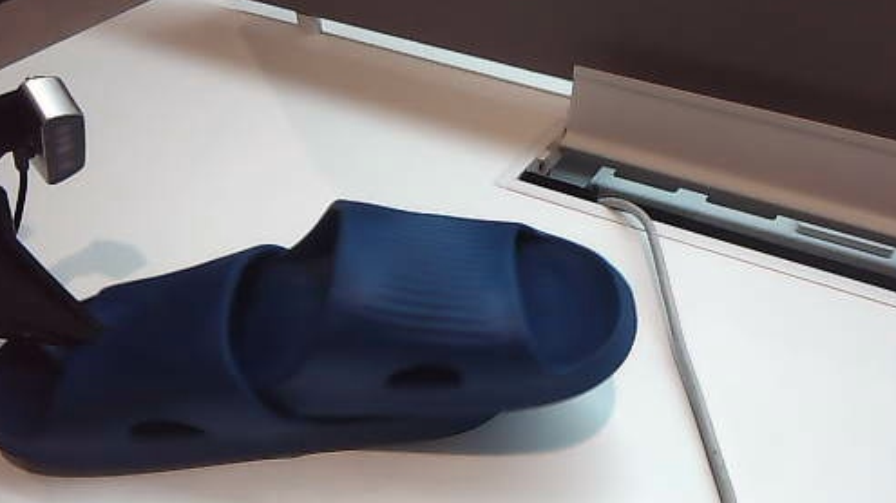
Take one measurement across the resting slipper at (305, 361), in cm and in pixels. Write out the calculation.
Physical size ~ 11.2 cm
Edges: (293, 248), (316, 452)
Size in the image = sqrt((316 - 293)**2 + (452 - 248)**2) = 205 px
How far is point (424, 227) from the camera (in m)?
0.420
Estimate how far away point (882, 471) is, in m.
0.439
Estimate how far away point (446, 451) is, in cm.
44.9
